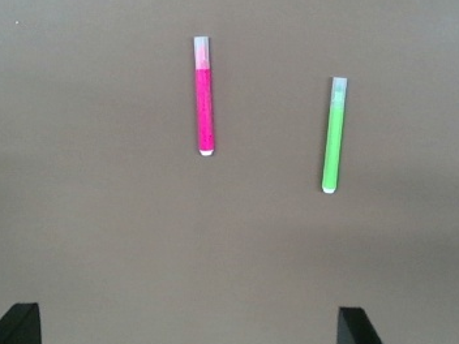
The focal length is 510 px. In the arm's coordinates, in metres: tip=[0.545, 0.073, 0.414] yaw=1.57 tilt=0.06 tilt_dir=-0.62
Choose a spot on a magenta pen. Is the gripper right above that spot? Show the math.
Magenta pen: pixel (202, 42)
Where the gripper would land: (226, 130)
Error right in the image ~ -0.024 m
Error up in the image ~ 0.098 m
Image right, in the arm's axes = (cos(yaw), sin(yaw)) = (cos(1.57), sin(1.57)) = (0.001, 1.000)
Image up, in the arm's axes = (-sin(yaw), cos(yaw)) = (-1.000, 0.001)
Move = error right * image right + error up * image up = -0.024 * (0.001, 1.000) + 0.098 * (-1.000, 0.001) = (-0.098, -0.024) m
Goal = tip + move = (0.545, 0.073) + (-0.098, -0.024) = (0.447, 0.049) m
Length of the move = sqrt((-0.098)**2 + (-0.024)**2) = 0.101 m
Lined up (within 0.02 m)? 0.101 >= 0.02, so no
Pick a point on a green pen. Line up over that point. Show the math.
Green pen: pixel (338, 82)
Where the gripper would land: (226, 130)
Error right in the image ~ 0.124 m
Error up in the image ~ 0.052 m
Image right, in the arm's axes = (cos(yaw), sin(yaw)) = (cos(1.57), sin(1.57)) = (0.001, 1.000)
Image up, in the arm's axes = (-sin(yaw), cos(yaw)) = (-1.000, 0.001)
Move = error right * image right + error up * image up = 0.124 * (0.001, 1.000) + 0.052 * (-1.000, 0.001) = (-0.052, 0.124) m
Goal = tip + move = (0.545, 0.073) + (-0.052, 0.124) = (0.493, 0.197) m
Length of the move = sqrt((-0.052)**2 + 0.124**2) = 0.134 m
Lined up already (within 0.02 m)? 0.134 >= 0.02, so no
